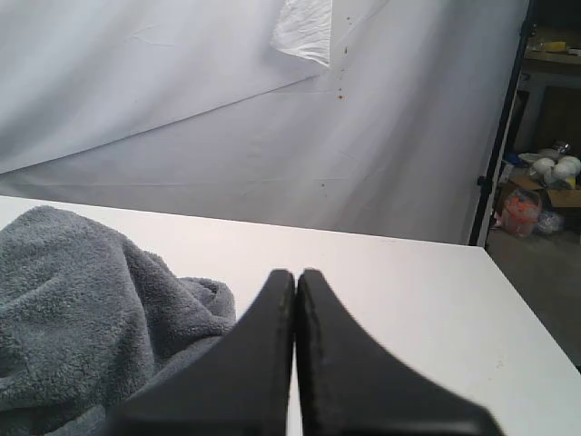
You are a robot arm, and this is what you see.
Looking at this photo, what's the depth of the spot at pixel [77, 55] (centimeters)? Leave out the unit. 111.3
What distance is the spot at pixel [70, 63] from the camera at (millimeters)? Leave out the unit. 1119
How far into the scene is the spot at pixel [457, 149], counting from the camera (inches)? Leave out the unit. 48.0
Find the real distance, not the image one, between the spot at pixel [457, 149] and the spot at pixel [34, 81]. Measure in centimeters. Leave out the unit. 110.9
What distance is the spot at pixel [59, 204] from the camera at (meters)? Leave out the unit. 0.701
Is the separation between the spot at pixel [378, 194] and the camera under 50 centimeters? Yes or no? no
